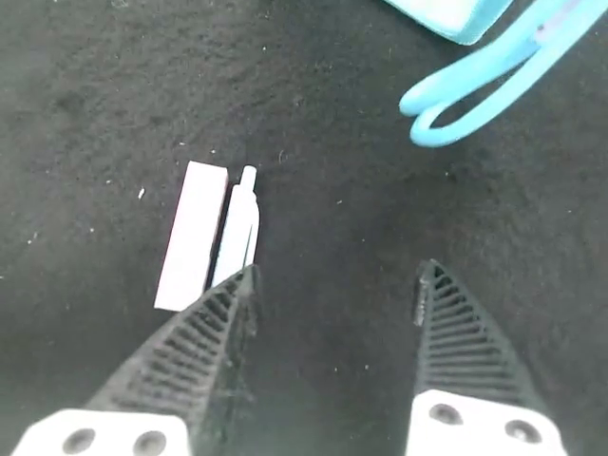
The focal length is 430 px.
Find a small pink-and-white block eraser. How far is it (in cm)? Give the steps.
Position in the image: (184, 273)
Opposite edges: (171, 233), (213, 243)
Size in pixels = sqrt((213 - 171)^2 + (243 - 233)^2) = 43 px
True size: about 1.7 cm
Depth = focal length * true size / size in pixels = 430 * 1.7 / 43 = 17.0 cm
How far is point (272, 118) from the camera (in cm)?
19.2
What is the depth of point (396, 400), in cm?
17.0
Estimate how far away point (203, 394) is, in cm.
8.7
